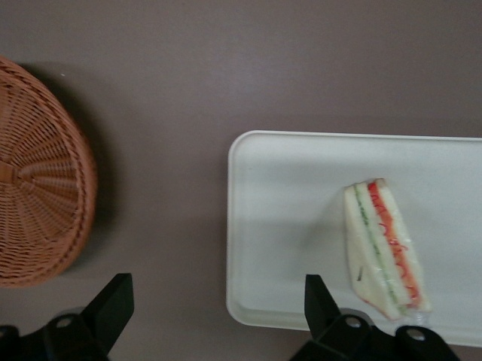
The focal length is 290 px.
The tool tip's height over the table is 209 millimeters.
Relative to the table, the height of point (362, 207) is 29 millimeters.
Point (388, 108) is 0 millimeters above the table.
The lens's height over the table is 353 millimeters.
